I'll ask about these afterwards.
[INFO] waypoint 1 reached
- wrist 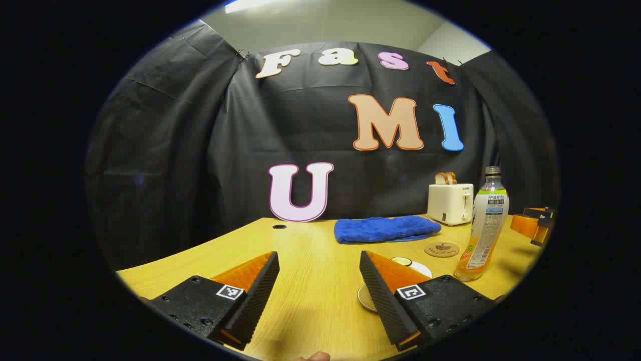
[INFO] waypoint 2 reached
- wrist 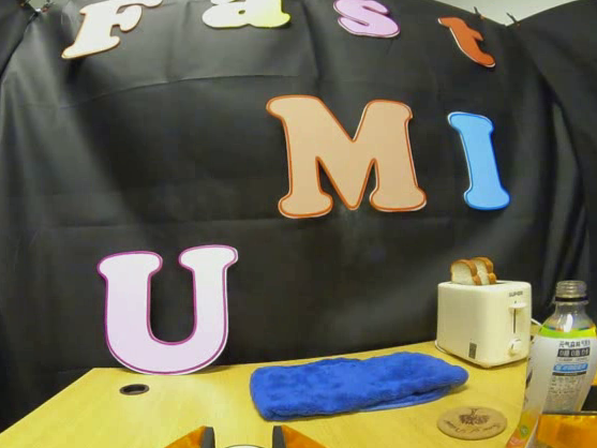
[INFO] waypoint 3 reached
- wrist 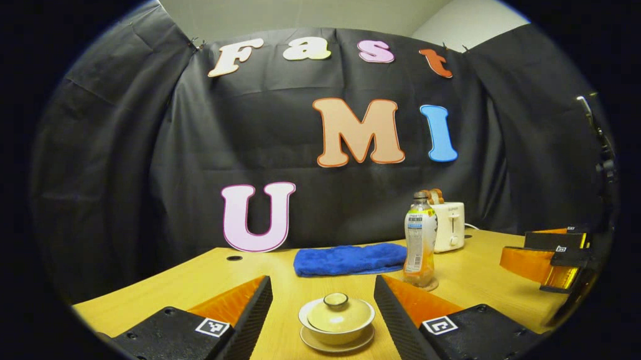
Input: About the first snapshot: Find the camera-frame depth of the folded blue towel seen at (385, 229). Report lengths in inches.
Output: 16.2
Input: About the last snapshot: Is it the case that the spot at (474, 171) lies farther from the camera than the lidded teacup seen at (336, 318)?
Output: yes
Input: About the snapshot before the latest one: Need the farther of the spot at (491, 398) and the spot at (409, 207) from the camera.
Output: spot at (409, 207)
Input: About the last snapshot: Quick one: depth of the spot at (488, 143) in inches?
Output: 26.6
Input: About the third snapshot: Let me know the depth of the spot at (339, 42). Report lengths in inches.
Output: 33.4
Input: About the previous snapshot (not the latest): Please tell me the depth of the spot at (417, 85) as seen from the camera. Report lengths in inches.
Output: 33.8
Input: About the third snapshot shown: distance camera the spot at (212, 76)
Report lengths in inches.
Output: 30.3
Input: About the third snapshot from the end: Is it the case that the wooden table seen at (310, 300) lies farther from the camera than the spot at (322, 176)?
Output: no
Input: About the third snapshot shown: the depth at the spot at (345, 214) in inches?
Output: 28.7
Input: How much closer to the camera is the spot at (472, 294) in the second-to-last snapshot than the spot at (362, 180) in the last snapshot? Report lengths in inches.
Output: 7.4
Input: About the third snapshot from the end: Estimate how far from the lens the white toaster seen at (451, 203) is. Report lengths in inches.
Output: 15.6
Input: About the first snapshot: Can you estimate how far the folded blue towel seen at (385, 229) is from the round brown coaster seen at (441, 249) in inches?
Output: 7.3
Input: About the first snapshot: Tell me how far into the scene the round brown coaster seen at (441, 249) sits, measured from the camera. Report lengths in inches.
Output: 9.7
